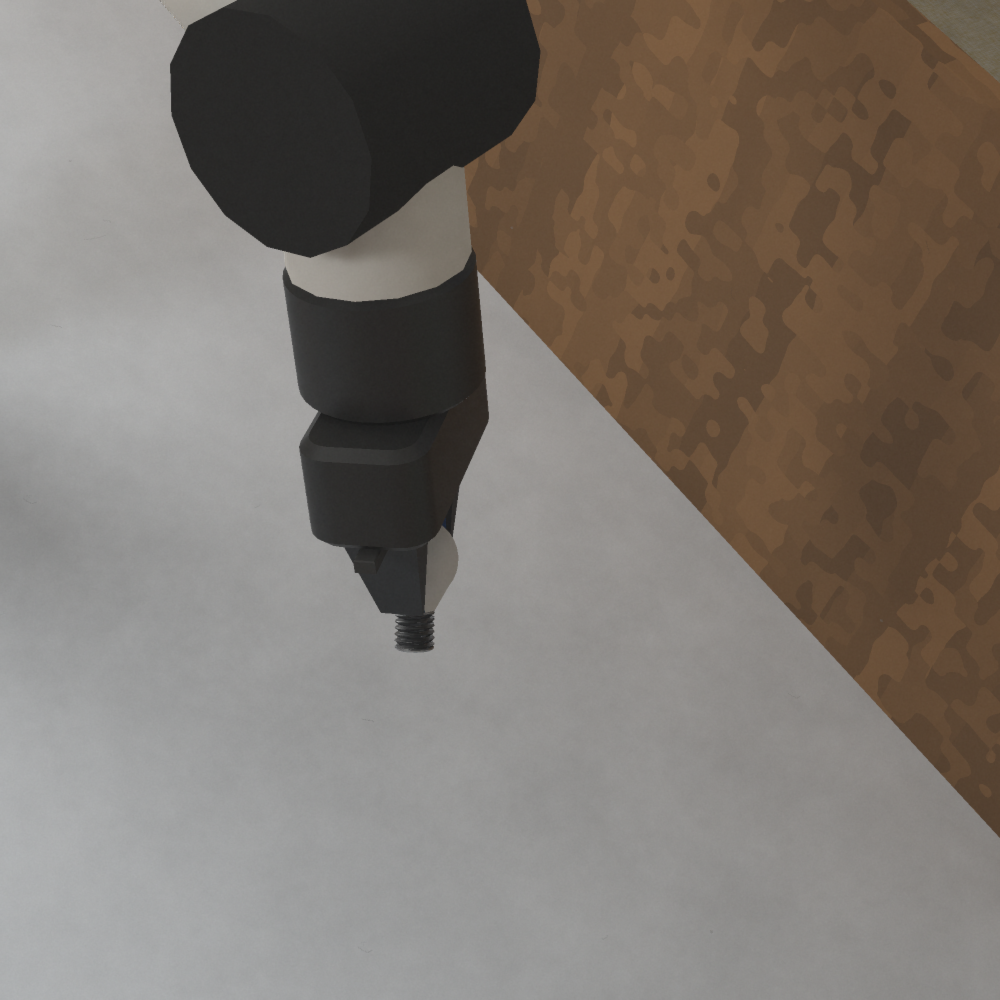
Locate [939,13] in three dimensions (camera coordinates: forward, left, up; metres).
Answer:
(3.288, -0.695, 0.769)

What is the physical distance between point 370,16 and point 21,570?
1.558ft

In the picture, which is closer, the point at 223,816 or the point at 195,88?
the point at 195,88

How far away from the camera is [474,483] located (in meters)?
1.21

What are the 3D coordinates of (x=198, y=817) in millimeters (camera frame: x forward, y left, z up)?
(1014, 147, -155)

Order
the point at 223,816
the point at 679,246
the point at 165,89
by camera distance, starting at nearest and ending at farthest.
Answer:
1. the point at 223,816
2. the point at 679,246
3. the point at 165,89

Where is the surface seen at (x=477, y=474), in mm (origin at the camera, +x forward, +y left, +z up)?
(1210, 13, 15)

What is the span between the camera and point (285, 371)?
122.1 cm

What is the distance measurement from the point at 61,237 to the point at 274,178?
550 millimetres

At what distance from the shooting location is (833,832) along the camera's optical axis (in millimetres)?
1114

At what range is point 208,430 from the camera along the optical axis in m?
1.18

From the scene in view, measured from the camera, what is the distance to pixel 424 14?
715 mm

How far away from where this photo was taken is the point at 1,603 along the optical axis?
1063 millimetres

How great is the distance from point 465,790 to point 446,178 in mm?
414

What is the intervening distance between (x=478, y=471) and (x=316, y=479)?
1.427ft

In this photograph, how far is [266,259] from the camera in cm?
127.7

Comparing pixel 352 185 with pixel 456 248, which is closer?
pixel 352 185

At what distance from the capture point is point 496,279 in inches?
51.62

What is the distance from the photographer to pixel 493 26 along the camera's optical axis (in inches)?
28.93

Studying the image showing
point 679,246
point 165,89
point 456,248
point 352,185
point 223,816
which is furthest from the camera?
point 165,89

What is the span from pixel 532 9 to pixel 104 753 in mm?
492

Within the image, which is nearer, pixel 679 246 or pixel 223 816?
pixel 223 816
